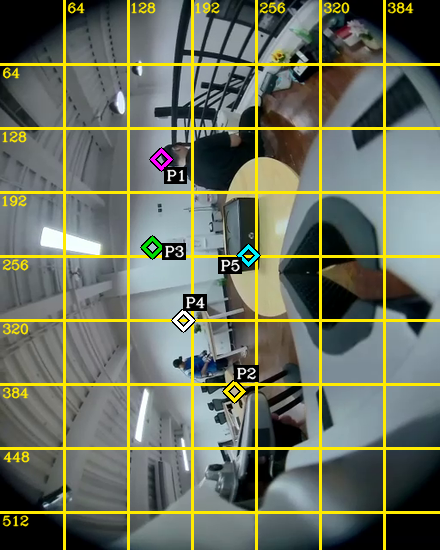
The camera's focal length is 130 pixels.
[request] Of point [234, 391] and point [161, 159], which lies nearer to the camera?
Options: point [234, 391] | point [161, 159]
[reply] point [234, 391]
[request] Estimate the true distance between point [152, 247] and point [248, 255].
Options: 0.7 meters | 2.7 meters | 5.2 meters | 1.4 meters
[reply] 2.7 meters
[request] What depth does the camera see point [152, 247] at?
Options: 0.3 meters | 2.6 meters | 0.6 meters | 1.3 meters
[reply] 2.6 meters
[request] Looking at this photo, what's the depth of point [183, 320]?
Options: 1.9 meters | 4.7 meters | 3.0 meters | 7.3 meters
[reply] 3.0 meters
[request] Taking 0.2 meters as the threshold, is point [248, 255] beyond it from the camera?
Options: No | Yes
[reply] Yes
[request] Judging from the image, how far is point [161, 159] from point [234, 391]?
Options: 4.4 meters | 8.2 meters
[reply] 4.4 meters
